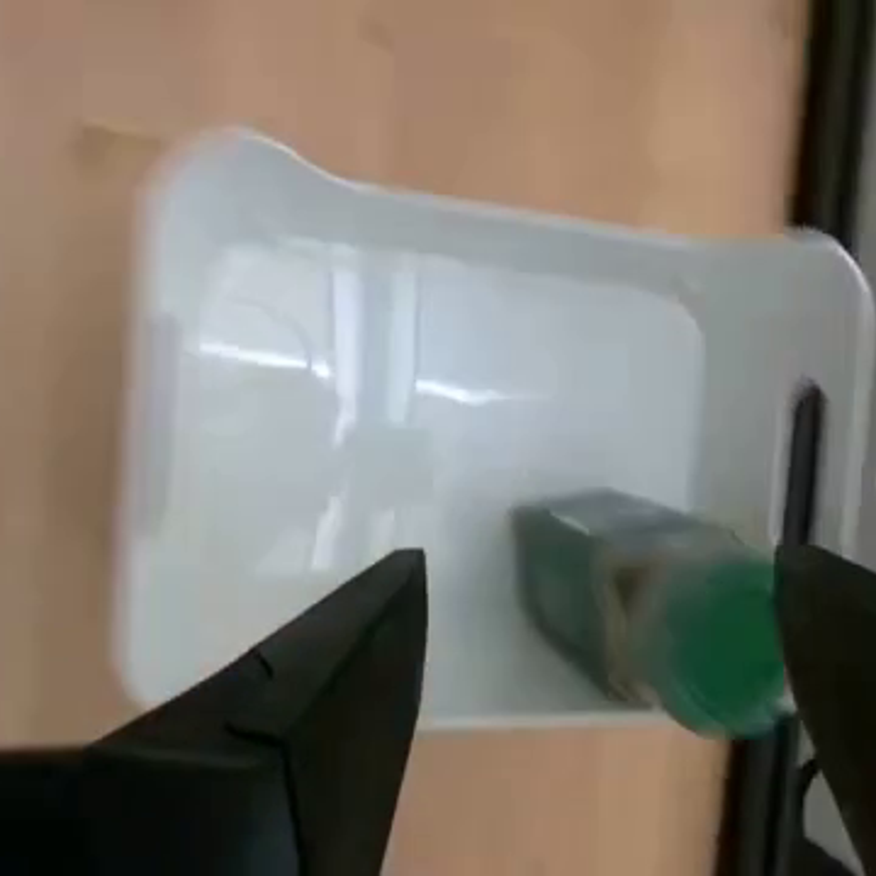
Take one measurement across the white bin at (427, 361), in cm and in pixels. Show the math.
Actual span ≈ 20.0 cm
Edge pixels: (129, 413), (860, 469)
Span in pixels = √((860 − 129)² + (469 − 413)²) = 733 px
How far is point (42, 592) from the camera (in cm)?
23.9
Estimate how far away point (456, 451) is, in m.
0.28
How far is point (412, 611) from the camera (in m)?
0.09
